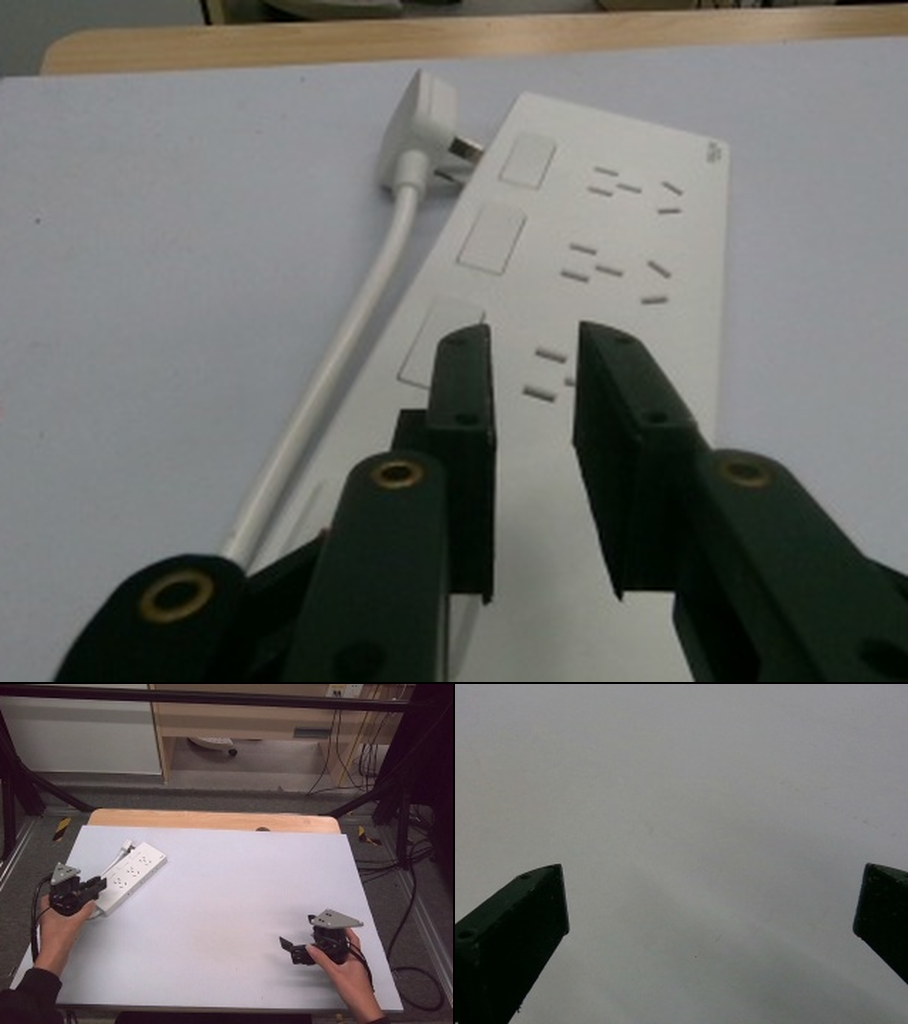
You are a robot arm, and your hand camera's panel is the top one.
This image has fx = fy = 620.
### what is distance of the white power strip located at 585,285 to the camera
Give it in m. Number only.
0.17

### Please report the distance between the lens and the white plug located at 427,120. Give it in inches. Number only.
8

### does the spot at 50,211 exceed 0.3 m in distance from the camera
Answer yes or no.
no

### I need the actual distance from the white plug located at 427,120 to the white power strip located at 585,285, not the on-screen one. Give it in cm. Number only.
8

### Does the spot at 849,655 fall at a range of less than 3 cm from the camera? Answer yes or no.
no

